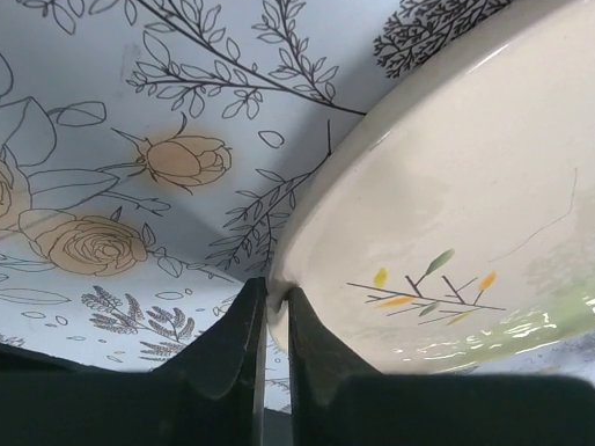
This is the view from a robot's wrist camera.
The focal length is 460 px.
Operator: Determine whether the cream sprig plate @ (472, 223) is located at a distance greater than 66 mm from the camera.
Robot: yep
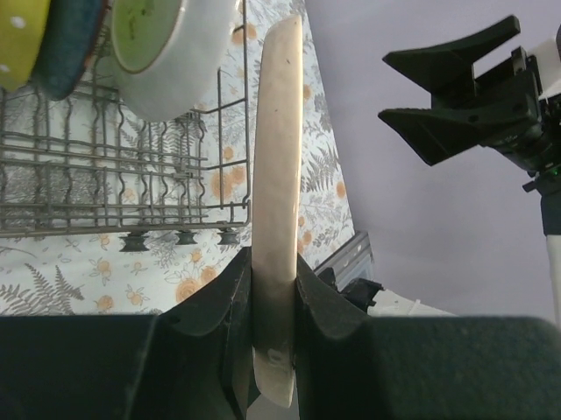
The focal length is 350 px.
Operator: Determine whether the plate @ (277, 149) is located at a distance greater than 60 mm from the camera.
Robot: yep
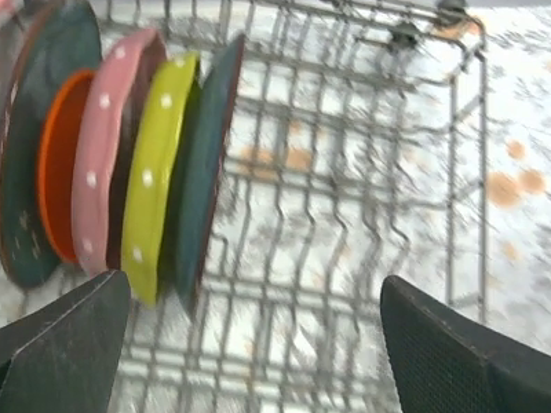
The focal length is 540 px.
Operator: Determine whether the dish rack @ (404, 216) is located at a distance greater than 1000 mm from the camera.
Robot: nope
